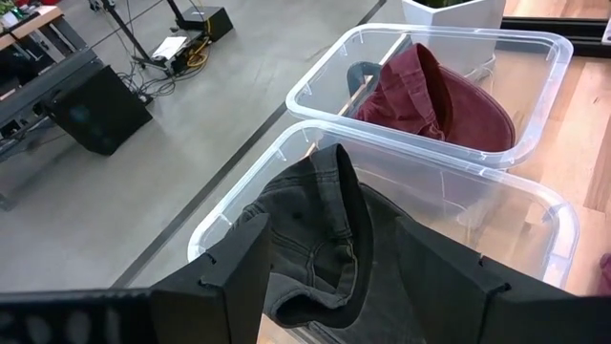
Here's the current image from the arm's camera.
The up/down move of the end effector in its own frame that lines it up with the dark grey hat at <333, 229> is 10.6cm down.
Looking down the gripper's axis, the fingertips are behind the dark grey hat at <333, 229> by 18.3cm.
